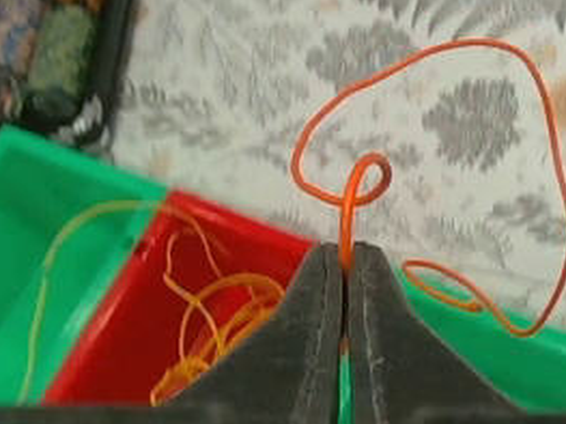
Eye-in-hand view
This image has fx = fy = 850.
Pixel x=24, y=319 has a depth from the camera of 20 inches.
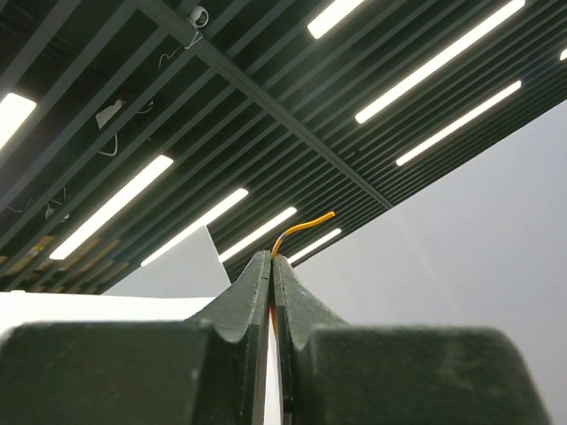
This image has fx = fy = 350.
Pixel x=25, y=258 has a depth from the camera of 92 inches.
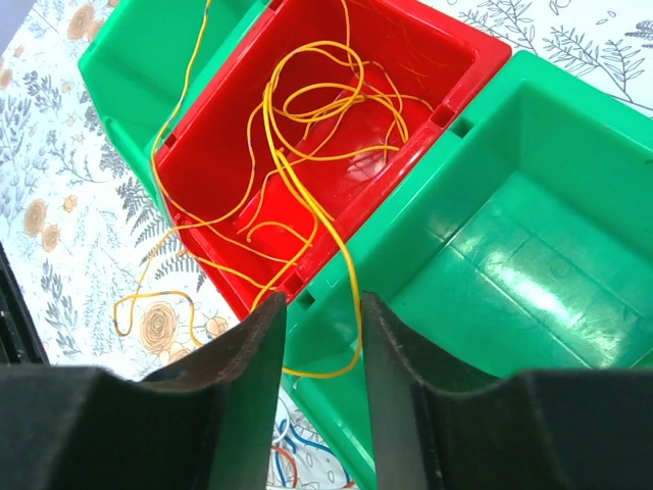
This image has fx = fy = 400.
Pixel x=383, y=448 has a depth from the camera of 4 inches.
